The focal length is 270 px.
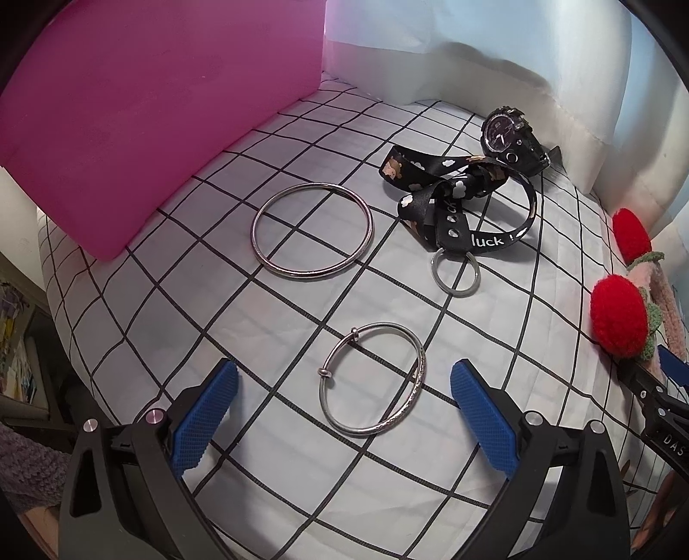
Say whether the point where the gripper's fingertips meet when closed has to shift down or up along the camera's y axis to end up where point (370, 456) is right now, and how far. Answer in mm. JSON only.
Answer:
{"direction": "down", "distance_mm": 37}

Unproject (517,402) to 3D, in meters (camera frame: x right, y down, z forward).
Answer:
(0.087, 0.057, 0.105)

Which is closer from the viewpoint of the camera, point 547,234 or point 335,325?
point 335,325

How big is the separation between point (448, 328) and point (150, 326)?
0.533ft

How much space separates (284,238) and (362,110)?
180 millimetres

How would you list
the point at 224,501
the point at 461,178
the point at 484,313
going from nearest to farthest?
the point at 224,501
the point at 484,313
the point at 461,178

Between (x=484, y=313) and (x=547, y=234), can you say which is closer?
(x=484, y=313)

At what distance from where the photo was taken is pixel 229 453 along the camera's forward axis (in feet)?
0.308

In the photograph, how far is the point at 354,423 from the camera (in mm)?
104

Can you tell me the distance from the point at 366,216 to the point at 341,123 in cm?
12.5

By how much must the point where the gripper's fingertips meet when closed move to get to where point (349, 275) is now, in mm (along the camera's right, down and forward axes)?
(2, -42, 7)

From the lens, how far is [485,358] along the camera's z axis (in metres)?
0.116

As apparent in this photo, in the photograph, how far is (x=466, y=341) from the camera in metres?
0.121

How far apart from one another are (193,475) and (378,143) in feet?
0.837

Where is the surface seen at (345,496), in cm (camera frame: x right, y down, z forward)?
(0.0, 8.8, 8.8)

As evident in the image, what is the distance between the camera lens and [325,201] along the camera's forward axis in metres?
0.162

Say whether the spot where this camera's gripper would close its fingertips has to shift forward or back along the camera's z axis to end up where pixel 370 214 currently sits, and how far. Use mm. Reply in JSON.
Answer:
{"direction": "forward", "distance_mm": 24}

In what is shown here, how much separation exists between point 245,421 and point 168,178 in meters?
0.175

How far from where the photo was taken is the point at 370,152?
7.39 inches

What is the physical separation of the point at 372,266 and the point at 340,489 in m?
0.110

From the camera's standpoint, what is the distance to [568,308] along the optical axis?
0.417ft

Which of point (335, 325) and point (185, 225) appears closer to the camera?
point (335, 325)

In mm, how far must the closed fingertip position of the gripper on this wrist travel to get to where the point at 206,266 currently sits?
94

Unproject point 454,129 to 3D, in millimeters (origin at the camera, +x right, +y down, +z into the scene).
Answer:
(111, -162, 217)

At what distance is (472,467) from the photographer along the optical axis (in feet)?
0.301

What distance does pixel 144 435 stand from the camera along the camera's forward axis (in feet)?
0.174

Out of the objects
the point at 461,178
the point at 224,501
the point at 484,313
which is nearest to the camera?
the point at 224,501
